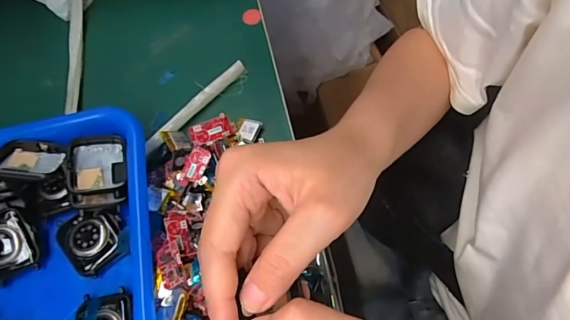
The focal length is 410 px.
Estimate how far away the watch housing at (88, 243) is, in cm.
26.9
